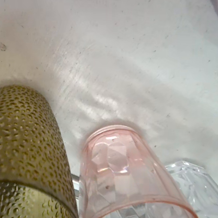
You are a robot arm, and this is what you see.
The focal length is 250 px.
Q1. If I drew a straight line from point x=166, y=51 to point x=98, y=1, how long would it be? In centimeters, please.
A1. 5.7 centimeters

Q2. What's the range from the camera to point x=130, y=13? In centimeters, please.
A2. 16.6 centimeters

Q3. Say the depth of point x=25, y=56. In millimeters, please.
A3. 163 millimeters

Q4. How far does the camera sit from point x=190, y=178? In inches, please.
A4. 9.1 inches

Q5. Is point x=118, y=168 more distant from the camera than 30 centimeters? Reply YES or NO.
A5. NO

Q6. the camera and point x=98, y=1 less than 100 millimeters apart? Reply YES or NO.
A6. NO

